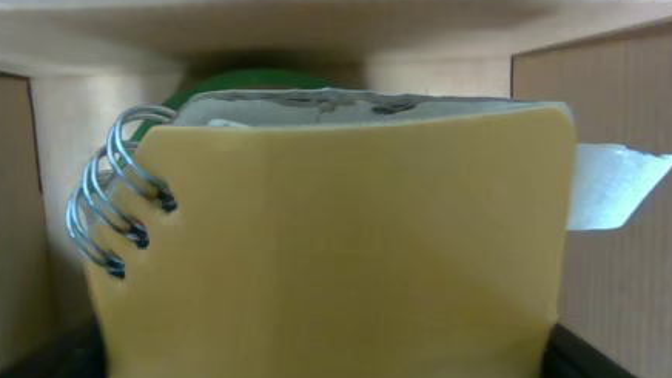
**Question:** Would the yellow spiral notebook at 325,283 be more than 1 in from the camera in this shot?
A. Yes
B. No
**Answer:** A.

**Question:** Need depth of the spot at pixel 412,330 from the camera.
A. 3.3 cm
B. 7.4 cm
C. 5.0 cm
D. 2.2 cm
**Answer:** B.

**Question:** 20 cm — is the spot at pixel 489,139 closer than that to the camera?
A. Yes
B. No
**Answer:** A.

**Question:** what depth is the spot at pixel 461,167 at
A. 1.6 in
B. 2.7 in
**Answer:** B.

